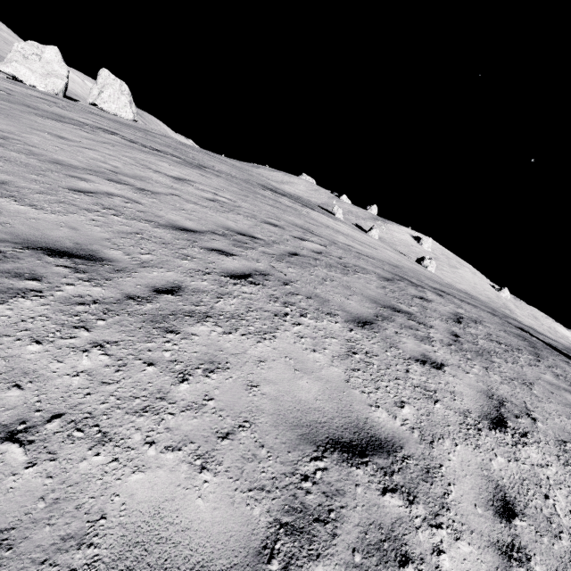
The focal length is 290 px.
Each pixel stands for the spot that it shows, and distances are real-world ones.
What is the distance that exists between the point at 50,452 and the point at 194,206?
23.7ft

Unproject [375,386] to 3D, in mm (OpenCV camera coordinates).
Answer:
(1064, 1201, 3387)

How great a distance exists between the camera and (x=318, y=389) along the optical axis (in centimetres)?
302

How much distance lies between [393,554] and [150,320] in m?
2.85

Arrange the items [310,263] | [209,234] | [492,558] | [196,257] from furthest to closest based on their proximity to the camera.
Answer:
[310,263], [209,234], [196,257], [492,558]

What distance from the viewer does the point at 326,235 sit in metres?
12.1

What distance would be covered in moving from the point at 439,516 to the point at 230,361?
7.12ft

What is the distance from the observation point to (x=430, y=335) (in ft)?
18.2

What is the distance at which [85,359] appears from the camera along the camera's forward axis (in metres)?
2.40

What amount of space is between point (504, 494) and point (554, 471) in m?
1.09

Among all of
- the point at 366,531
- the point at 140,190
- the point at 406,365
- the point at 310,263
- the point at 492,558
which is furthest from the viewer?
the point at 140,190

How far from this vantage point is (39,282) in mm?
3053

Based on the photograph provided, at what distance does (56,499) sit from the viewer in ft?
5.17

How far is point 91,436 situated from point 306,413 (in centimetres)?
169

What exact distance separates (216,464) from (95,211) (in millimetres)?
5179

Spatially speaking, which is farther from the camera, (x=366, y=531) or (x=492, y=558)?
(x=492, y=558)

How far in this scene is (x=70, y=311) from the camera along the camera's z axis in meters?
2.82

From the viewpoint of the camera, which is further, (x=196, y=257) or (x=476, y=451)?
(x=196, y=257)

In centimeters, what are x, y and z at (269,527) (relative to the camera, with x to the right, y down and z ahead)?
(-10, 152, 180)

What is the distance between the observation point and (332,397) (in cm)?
299

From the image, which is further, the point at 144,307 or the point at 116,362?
the point at 144,307

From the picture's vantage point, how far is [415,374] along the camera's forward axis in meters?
3.93

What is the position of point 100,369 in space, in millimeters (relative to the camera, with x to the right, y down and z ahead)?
(-1536, 700, 2369)
